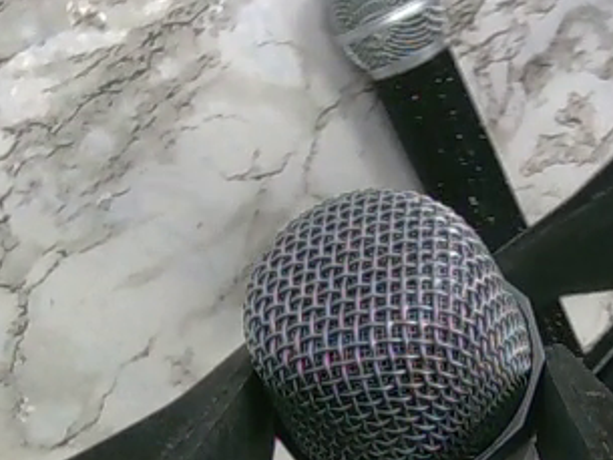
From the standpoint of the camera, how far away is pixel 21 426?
307 millimetres

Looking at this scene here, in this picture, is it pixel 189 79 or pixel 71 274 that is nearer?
pixel 71 274

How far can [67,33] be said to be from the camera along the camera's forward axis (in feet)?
1.041

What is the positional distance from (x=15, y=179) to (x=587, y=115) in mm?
306

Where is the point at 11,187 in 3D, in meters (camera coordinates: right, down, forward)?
(-0.105, -0.015, 0.307)

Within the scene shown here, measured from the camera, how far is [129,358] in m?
0.325

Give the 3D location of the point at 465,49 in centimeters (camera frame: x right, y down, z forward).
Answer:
(8.2, -9.4, 40.5)

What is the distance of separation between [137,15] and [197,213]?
82 mm

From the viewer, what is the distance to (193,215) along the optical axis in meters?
0.338

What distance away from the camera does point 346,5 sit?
0.337m

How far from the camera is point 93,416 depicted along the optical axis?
1.043ft

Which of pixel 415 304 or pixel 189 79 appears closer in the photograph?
pixel 415 304

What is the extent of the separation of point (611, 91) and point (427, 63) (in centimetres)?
17.4

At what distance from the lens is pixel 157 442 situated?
0.322ft

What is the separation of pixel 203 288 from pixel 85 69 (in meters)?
0.097

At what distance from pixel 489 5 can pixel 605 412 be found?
0.349 metres

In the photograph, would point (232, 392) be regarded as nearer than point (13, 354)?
Yes

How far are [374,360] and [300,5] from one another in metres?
0.275

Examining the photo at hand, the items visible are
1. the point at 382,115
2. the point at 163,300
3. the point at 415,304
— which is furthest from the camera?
the point at 382,115

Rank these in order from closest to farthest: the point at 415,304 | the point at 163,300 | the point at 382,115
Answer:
the point at 415,304
the point at 163,300
the point at 382,115

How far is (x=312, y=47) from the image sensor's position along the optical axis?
36.4cm

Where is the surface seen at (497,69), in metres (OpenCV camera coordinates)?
(0.102, -0.086, 0.414)

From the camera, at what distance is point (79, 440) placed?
31.6 cm
